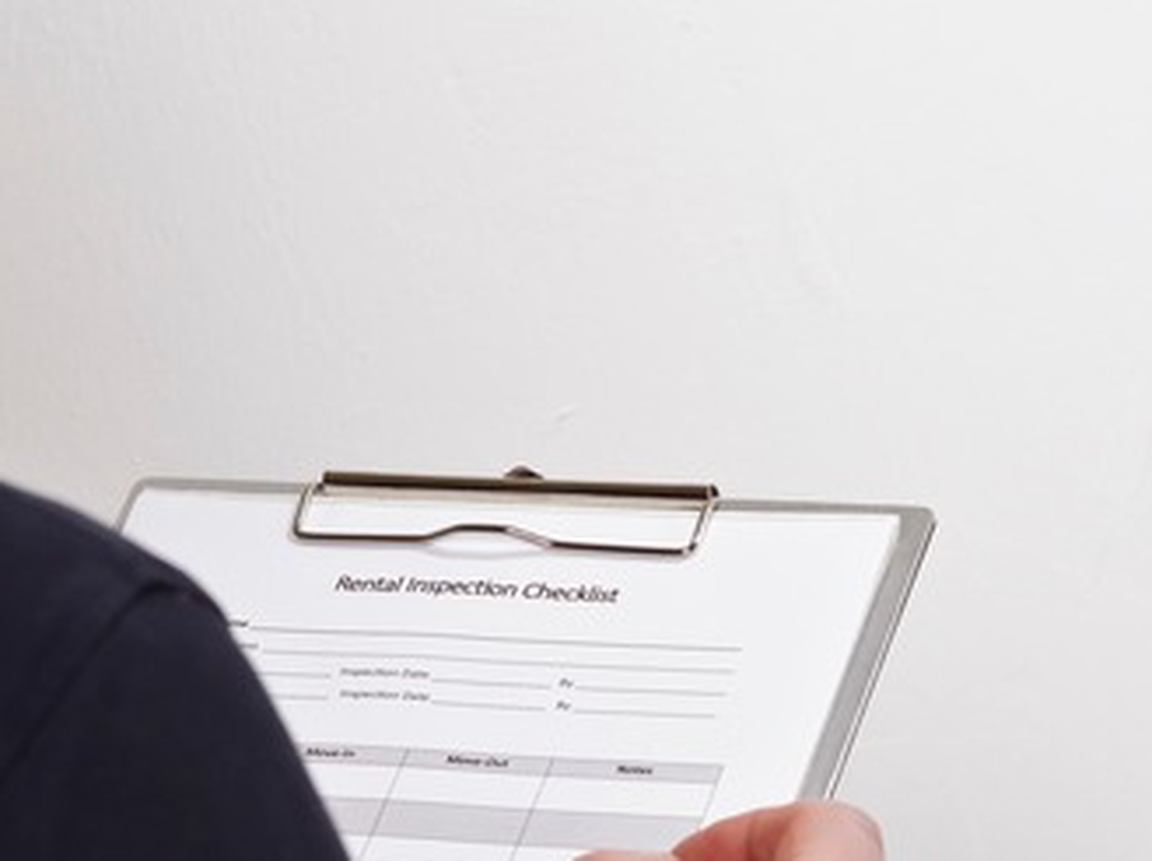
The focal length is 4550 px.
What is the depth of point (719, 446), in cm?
157.9
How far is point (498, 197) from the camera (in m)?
1.60
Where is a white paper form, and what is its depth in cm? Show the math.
Pixel: (537, 722)
Endpoints: (313, 771), (894, 617)
Size in pixels = sqrt((894 - 313)^2 + (771 - 617)^2) = 601 px
Real size ≈ 17.2 cm
Distance = focal length * real size / size in pixels = 4550 * 17.2 / 601 = 130.2 cm
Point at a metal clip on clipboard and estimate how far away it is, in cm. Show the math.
Pixel: (509, 512)
Endpoints: (299, 509), (712, 516)
Size in pixels = sqrt((712 - 299)^2 + (516 - 509)^2) = 413 px
Real size ≈ 12.2 cm
Distance = focal length * real size / size in pixels = 4550 * 12.2 / 413 = 134.4 cm
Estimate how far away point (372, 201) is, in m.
1.60
